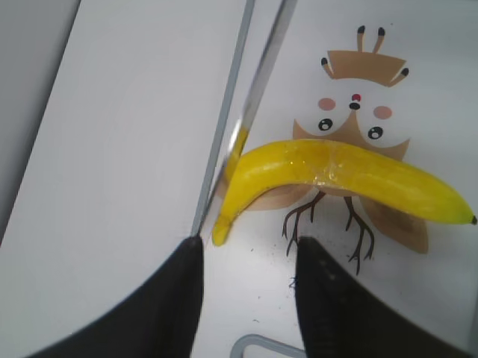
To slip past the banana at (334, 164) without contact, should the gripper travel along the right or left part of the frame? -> Left
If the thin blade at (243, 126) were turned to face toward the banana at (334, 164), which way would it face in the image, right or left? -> Right
